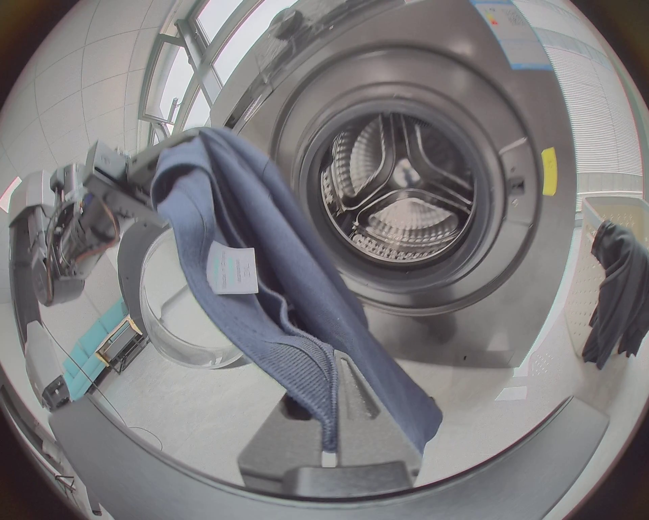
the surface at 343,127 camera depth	8.6 in
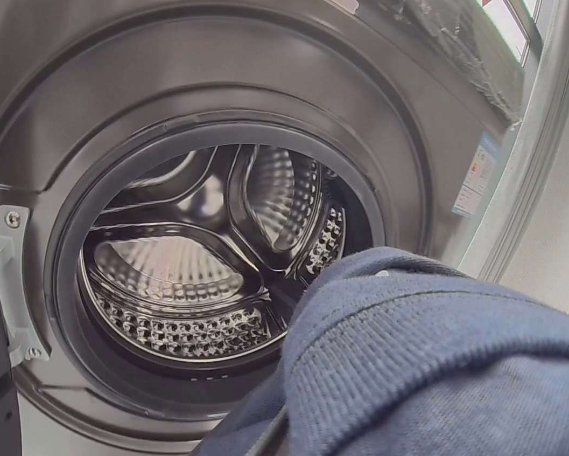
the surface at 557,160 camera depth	58.8 in
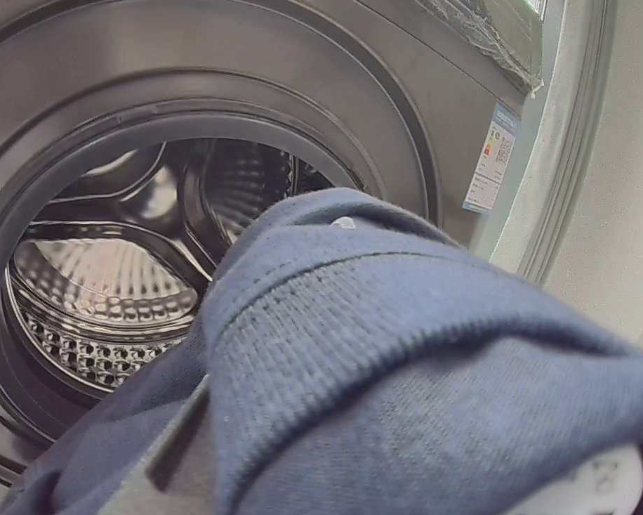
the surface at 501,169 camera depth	14.8 in
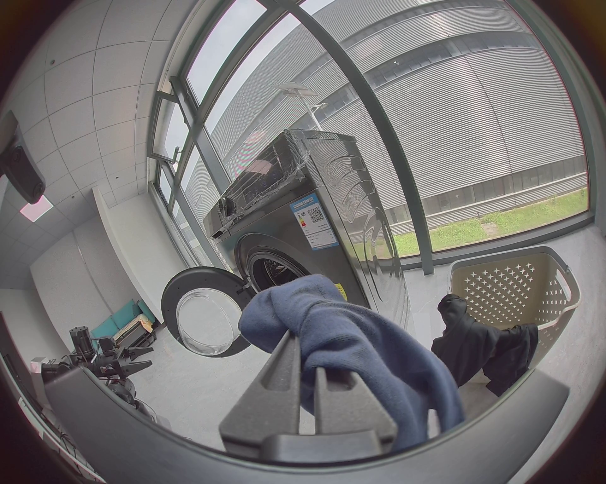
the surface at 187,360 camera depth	43.3 in
